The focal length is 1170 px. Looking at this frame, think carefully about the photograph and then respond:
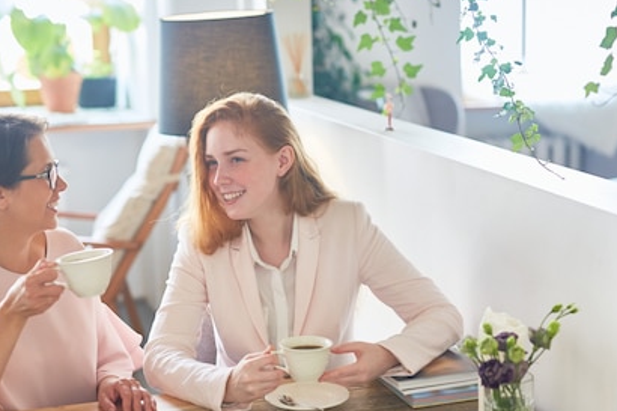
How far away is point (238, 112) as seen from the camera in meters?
2.52

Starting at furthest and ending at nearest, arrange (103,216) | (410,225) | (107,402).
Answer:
(103,216), (410,225), (107,402)

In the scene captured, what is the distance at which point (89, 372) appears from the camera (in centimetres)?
243

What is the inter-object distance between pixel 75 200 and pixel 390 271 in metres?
3.09

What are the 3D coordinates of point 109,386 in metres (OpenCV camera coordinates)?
(-0.40, 0.36, 2.33)

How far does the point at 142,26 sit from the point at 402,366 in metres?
3.34

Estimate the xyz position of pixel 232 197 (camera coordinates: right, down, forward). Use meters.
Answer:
(-0.16, -0.02, 2.47)

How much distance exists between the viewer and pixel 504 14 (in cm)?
560

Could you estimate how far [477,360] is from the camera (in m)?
2.01

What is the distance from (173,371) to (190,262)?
11.3 inches

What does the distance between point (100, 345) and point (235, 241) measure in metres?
0.36

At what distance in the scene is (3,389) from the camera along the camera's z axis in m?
2.35

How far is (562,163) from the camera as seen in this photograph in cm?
547

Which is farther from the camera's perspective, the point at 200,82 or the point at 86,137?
the point at 86,137

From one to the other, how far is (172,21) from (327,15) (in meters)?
1.07

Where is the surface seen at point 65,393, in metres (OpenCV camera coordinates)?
(-0.50, 0.39, 2.41)

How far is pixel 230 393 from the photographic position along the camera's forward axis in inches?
86.7

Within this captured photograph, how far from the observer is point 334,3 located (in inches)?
168

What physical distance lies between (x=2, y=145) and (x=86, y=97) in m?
3.30

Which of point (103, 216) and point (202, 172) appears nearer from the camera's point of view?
point (202, 172)

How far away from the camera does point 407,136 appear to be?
3.10 metres

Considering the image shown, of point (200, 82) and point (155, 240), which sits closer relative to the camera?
point (200, 82)

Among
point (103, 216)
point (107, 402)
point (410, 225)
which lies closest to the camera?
point (107, 402)
